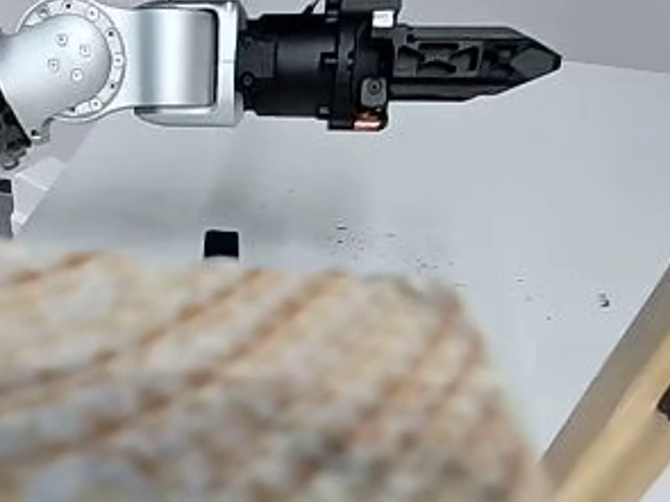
Question: Checking: how far is the spot at (71, 350) from my camera right now?
1: 107 mm
2: 32 mm
3: 59 mm
Answer: 3

Question: Depth of the spot at (378, 251) from the viewer?
1: 311 mm
2: 521 mm
Answer: 2

Question: Now determine: the spot at (421, 146) or the spot at (250, 230), which is farther from the camera?
1: the spot at (250, 230)
2: the spot at (421, 146)
Answer: 2

Question: what is distance of the spot at (260, 241) to the camera
1: 934 mm
2: 514 mm
3: 3082 mm
4: 1697 mm
Answer: 2

Question: Distance, the spot at (421, 146) to the spot at (507, 450)?
1: 1942 mm
2: 612 mm
3: 1090 mm
Answer: 2

